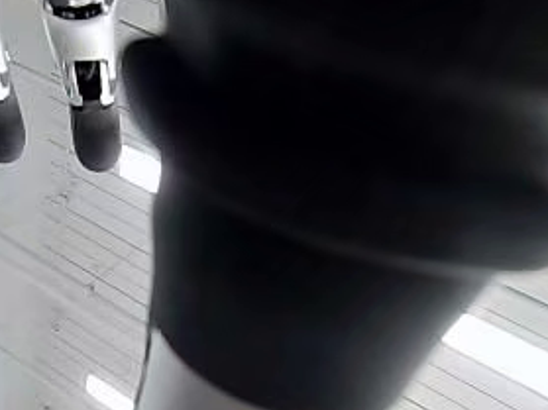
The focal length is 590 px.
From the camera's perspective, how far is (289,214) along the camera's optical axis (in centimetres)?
5.4

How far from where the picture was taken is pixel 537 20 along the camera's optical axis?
0.051 m

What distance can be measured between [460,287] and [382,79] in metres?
0.022

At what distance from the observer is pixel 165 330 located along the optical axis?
0.206ft

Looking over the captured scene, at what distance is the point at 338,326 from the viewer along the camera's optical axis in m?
0.058

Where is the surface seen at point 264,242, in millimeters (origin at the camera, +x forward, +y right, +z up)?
(56, -1, -3)

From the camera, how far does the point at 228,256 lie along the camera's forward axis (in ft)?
0.187

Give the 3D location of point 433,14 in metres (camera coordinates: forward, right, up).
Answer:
(0.050, 0.011, 0.014)

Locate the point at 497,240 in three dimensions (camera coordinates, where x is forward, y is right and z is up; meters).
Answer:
(0.059, 0.020, -0.003)

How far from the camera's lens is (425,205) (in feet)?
0.182

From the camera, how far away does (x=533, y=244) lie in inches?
2.36

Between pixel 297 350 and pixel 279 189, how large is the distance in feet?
0.054

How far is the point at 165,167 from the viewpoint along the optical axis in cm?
5.7

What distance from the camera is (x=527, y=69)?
5.3 centimetres
